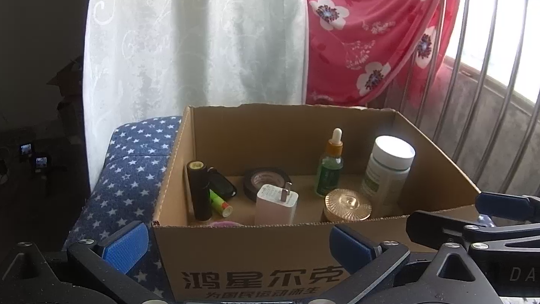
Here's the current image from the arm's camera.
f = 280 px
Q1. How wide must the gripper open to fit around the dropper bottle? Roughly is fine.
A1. 3 centimeters

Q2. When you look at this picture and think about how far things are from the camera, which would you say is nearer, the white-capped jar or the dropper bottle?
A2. The white-capped jar

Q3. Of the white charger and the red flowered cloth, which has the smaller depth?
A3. The white charger

